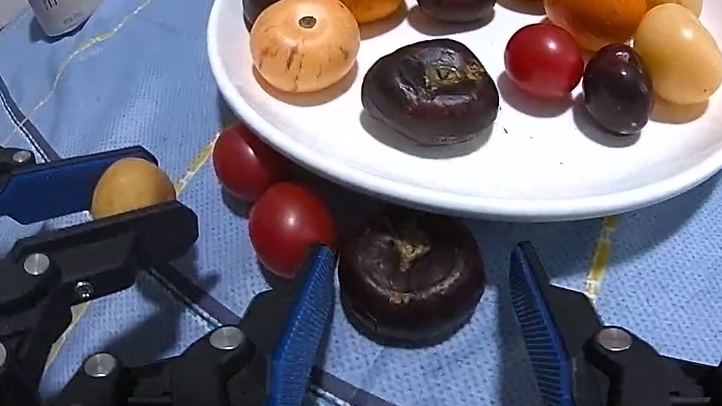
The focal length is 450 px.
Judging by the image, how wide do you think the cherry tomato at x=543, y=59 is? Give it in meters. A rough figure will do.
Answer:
0.03 m.
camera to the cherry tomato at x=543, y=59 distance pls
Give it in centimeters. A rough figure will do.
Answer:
16 cm.
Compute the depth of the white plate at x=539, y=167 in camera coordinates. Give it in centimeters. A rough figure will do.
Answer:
15 cm.
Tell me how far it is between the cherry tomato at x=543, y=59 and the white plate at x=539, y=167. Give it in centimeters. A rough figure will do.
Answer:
4 cm.
